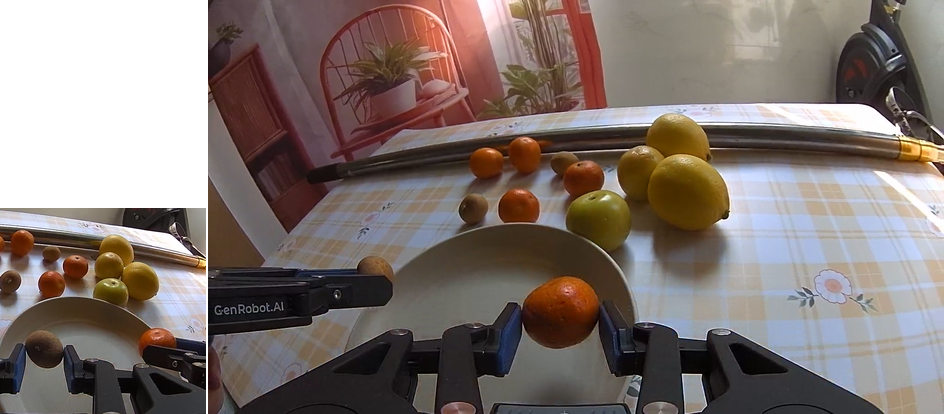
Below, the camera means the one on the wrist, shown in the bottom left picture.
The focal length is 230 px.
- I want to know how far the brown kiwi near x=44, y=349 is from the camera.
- 5.5 inches
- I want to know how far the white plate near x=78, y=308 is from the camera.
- 10.9 inches
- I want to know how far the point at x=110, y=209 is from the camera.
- 62.9 inches
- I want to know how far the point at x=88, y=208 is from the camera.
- 60.5 inches
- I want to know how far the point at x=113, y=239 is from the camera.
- 15.0 inches
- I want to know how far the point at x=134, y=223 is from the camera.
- 56.2 inches
